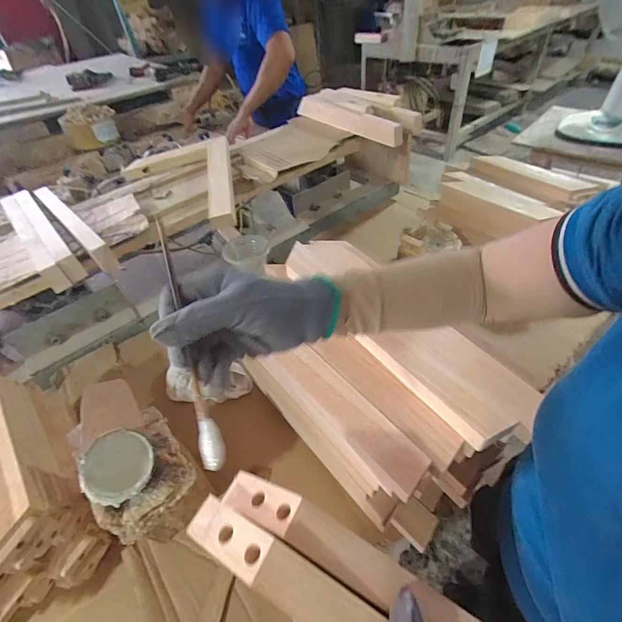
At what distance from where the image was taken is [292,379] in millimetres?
465

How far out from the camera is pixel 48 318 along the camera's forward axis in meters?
0.804

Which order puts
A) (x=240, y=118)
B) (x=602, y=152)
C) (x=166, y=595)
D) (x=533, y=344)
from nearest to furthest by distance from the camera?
(x=166, y=595) → (x=533, y=344) → (x=240, y=118) → (x=602, y=152)

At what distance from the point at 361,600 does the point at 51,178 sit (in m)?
1.803

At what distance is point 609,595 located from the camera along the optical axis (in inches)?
7.69

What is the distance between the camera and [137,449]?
18.26 inches

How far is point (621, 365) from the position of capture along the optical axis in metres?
0.221

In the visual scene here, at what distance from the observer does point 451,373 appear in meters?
0.414

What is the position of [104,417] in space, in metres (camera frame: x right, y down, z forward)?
(-0.289, 0.149, 0.480)

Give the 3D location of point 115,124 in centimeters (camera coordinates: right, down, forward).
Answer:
(-97.3, -93.1, 170.4)

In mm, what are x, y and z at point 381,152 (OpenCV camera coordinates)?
(225, -509, 1099)

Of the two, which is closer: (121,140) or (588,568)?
(588,568)

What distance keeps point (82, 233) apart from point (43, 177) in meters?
1.108

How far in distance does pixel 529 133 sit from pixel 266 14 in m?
1.474

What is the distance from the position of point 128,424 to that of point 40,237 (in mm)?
440

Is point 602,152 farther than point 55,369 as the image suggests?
Yes

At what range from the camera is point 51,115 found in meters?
1.631

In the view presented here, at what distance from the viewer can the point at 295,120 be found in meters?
1.130

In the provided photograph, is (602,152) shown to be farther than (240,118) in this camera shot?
Yes

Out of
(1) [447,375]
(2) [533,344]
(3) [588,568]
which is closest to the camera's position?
(3) [588,568]

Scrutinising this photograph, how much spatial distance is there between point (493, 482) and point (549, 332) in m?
0.364

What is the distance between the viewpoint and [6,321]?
76.2cm

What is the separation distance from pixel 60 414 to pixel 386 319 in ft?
2.173
